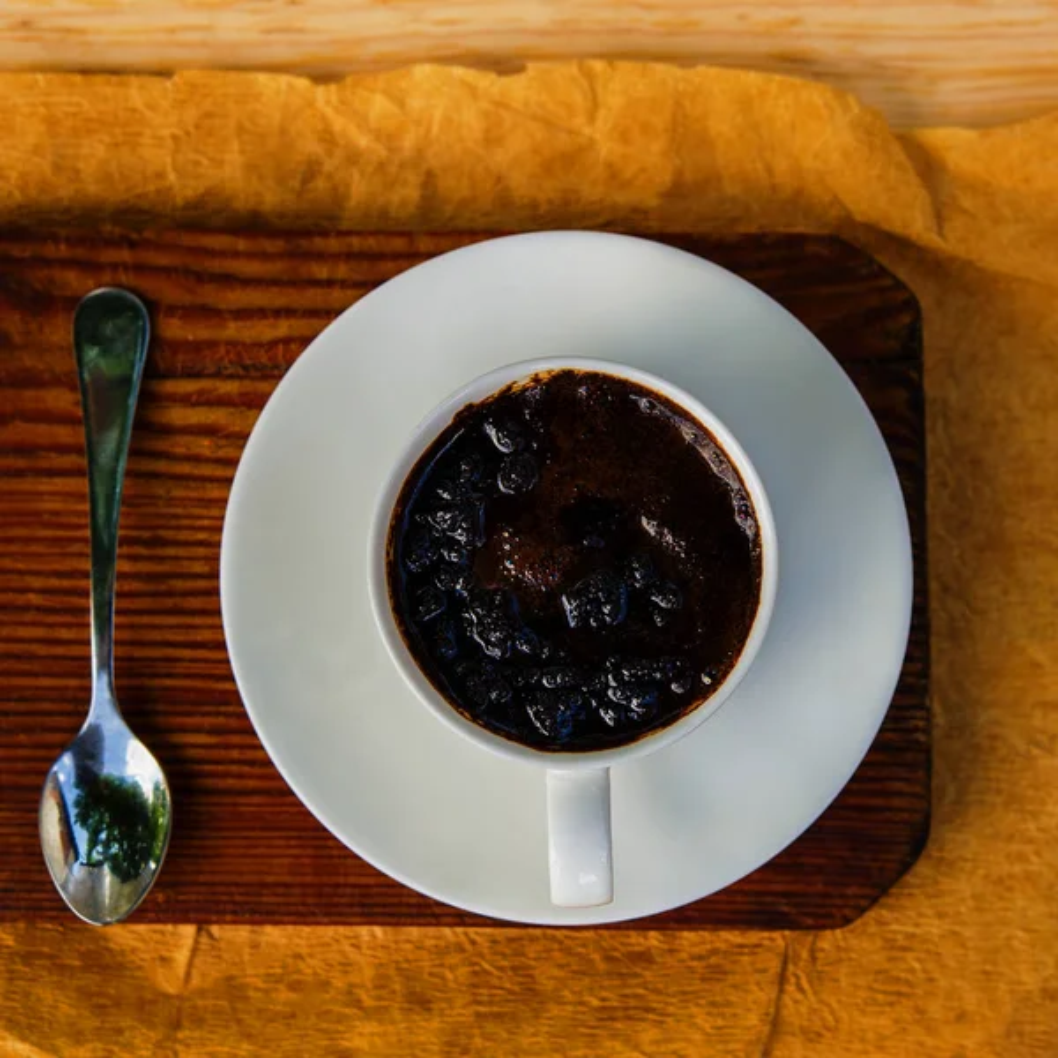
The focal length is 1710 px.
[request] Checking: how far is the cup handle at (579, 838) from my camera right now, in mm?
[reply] It's 323 mm away.
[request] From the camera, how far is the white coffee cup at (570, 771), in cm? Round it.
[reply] It's 33 cm away.
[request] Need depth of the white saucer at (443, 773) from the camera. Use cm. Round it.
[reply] The camera is 36 cm from the white saucer at (443, 773).
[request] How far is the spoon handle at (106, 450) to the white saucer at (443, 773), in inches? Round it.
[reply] Close to 4 in.
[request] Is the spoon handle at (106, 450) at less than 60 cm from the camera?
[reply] yes
